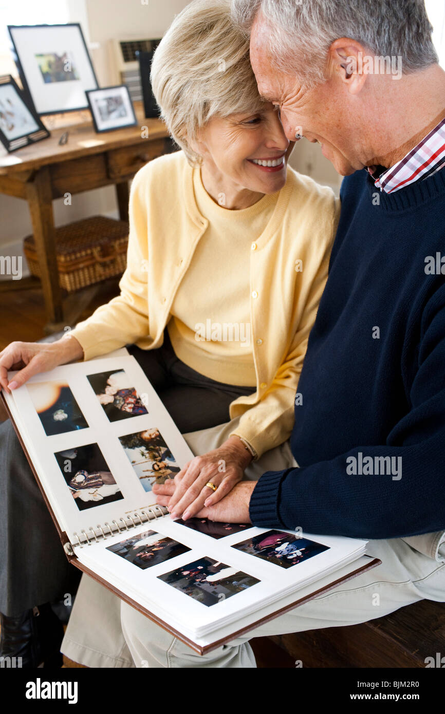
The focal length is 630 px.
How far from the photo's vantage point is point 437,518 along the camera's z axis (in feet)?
2.92

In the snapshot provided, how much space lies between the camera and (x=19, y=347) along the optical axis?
1.28 m

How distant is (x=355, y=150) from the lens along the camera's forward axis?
0.96m

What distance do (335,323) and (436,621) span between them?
1.73 ft

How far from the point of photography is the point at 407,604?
3.46ft

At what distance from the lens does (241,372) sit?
1431 mm

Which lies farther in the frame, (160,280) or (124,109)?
(124,109)

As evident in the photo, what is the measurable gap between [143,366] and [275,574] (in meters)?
0.74

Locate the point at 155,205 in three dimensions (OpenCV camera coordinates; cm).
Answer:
(-15, -34, 140)

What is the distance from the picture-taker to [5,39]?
315 centimetres

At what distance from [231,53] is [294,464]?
78 cm

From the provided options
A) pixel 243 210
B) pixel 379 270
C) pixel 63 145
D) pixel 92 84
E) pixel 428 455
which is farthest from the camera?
pixel 92 84

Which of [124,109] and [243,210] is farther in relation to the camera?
[124,109]

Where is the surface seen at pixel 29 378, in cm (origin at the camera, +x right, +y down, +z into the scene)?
(-38, 4, 126)

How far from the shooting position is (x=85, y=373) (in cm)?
132

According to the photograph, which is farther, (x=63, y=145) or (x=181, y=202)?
(x=63, y=145)

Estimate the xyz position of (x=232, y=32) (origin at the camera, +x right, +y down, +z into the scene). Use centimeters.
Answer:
(2, -56, 110)

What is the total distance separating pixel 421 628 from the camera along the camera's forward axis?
3.34 feet

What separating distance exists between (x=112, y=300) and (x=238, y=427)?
19.3 inches

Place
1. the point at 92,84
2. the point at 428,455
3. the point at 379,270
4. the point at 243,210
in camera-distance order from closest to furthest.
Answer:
1. the point at 428,455
2. the point at 379,270
3. the point at 243,210
4. the point at 92,84

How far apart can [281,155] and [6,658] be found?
1.12m
